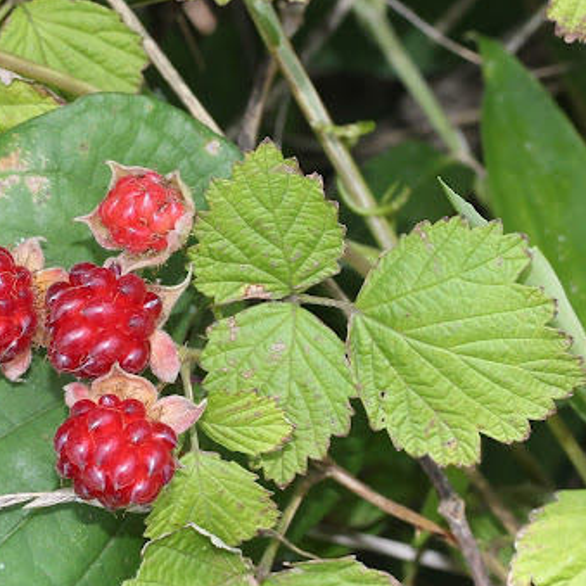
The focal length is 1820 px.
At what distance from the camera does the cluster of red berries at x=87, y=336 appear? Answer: roughly 16.1 centimeters
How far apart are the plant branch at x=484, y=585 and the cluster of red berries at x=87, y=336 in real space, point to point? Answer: roughly 5.3 centimeters
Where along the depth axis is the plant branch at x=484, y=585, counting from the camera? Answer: roughly 19.0 centimeters
